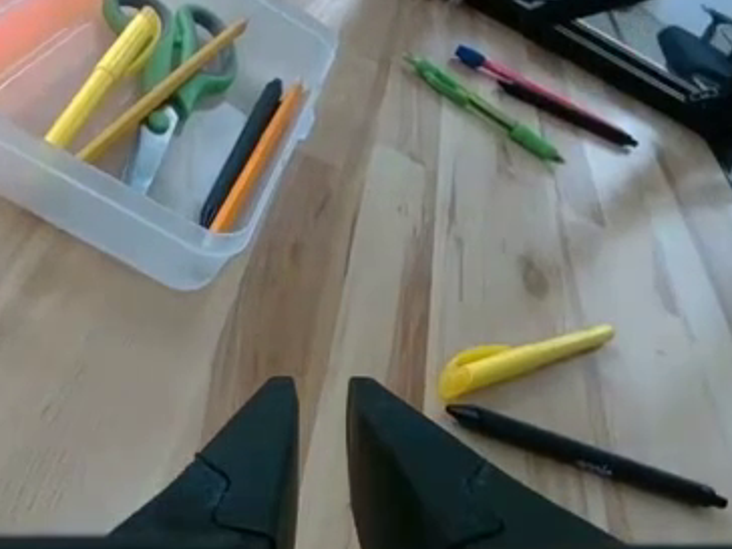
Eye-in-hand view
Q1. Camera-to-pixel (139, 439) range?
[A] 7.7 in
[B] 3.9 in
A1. [A]

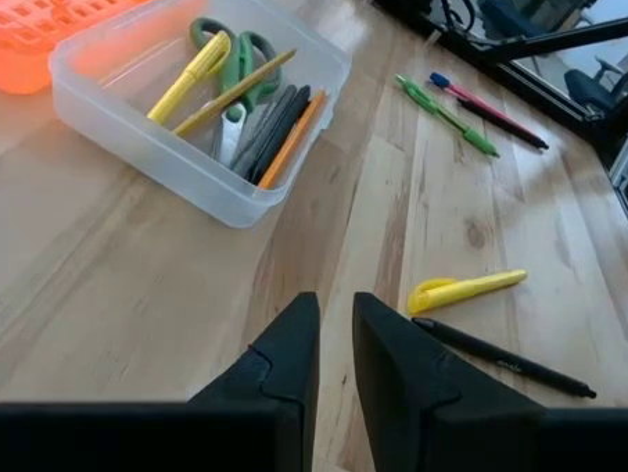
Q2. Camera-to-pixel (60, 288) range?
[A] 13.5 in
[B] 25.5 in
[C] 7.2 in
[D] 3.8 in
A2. [C]

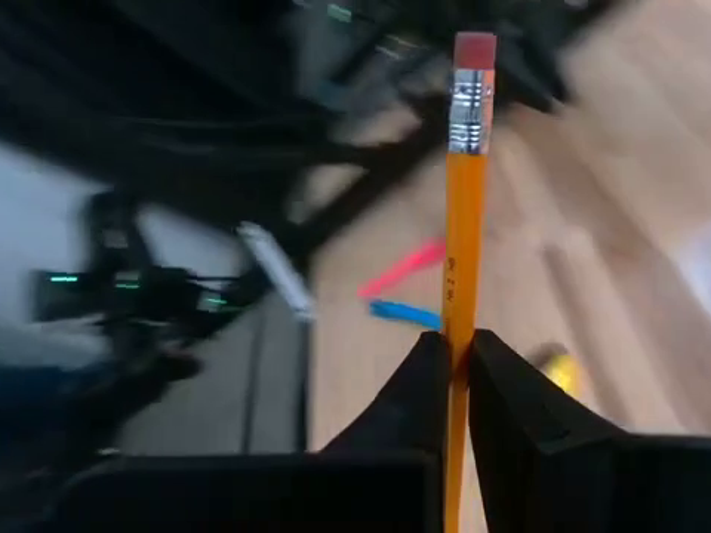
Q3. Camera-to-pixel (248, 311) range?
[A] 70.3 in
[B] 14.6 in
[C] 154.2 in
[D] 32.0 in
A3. [D]

